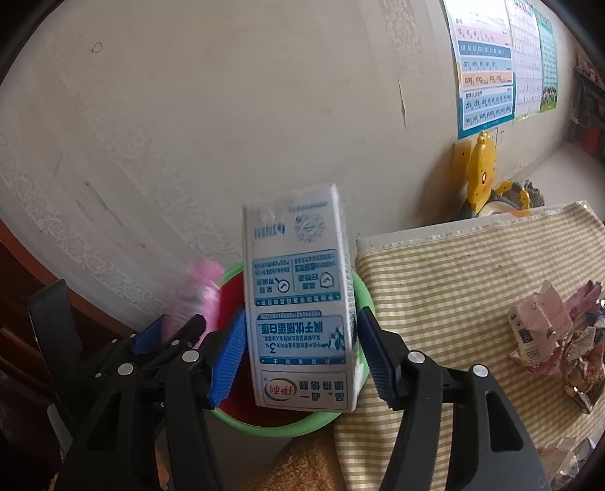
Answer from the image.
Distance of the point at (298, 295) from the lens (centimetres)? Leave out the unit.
10.0

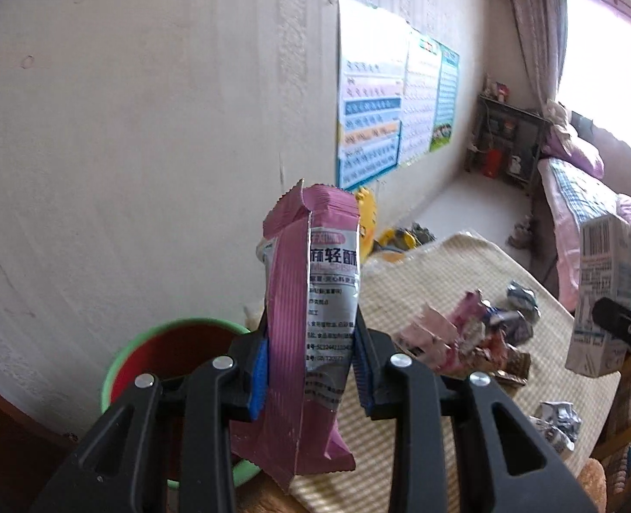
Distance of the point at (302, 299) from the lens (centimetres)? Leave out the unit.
10.1

